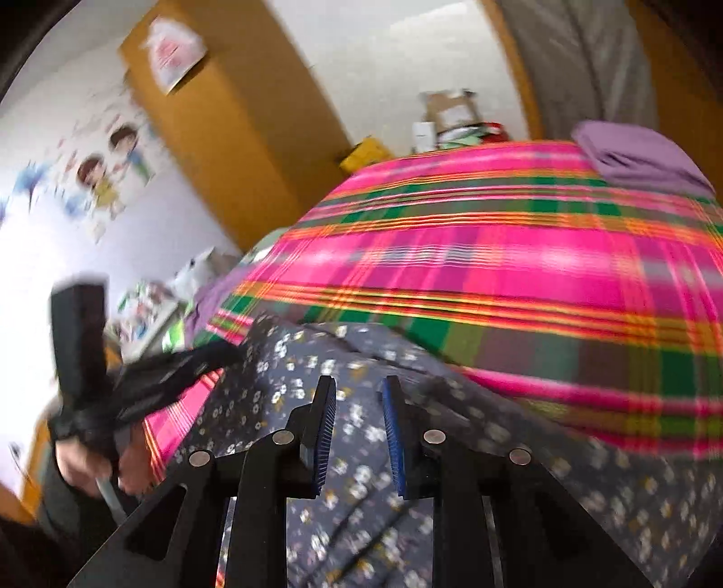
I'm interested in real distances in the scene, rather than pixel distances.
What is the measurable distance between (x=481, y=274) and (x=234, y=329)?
0.320 m

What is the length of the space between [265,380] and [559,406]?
220mm

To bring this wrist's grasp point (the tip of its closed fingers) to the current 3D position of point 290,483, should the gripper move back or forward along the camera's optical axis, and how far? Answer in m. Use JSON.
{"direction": "back", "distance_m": 0.065}

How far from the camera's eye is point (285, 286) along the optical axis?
37.8cm

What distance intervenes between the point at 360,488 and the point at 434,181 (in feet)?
1.431

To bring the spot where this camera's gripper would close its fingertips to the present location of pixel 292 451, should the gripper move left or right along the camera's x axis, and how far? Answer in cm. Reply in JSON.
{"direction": "left", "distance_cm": 2.2}

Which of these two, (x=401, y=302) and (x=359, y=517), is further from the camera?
(x=401, y=302)

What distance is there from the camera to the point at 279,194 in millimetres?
1162

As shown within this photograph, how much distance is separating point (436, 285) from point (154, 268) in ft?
5.567

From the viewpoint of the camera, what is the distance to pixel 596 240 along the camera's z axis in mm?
190

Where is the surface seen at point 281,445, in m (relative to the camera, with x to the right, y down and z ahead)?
(-0.023, 0.039, 0.073)

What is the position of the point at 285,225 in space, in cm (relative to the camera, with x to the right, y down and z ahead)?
(-36.8, -42.3, 129.3)

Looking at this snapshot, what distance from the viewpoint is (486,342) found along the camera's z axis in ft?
0.612

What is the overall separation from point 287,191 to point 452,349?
116.8 centimetres

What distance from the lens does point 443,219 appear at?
0.319m

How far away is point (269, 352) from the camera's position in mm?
237

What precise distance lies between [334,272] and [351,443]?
22.9 cm

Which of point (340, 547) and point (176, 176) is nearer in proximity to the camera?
point (340, 547)

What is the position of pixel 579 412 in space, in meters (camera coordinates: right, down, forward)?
(0.130, 0.060, 0.120)

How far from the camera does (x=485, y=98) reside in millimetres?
883

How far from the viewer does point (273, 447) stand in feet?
0.237

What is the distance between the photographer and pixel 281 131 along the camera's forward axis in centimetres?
103.1

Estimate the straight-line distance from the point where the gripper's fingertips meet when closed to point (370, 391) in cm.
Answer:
3.9

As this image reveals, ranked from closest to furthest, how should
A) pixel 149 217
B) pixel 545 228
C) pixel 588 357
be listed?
pixel 588 357 < pixel 545 228 < pixel 149 217

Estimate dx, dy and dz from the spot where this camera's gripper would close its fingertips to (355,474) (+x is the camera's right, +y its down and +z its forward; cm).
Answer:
(-0.4, 5.3, 0.7)

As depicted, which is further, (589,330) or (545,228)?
(545,228)

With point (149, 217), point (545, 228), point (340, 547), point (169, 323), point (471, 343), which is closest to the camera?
point (340, 547)
